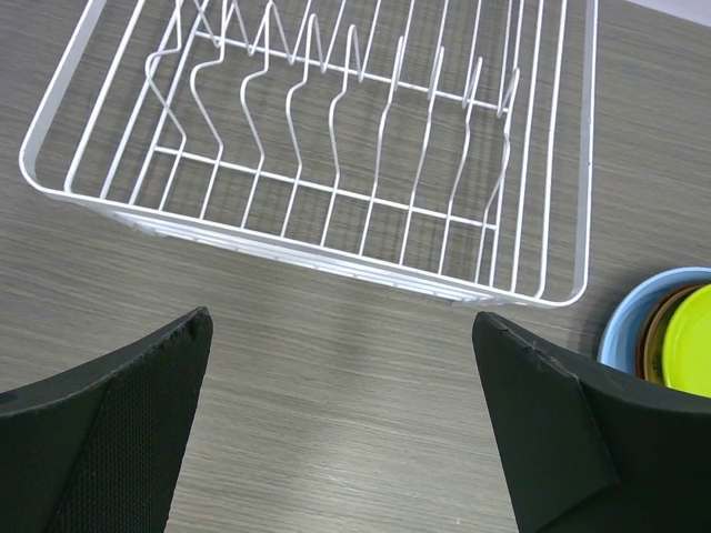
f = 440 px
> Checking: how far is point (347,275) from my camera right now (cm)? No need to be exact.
34 cm
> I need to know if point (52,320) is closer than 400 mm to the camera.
yep
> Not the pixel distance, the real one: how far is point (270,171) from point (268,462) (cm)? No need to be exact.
22 cm
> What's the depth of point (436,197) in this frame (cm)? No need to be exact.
37 cm
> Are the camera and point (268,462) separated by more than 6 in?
yep
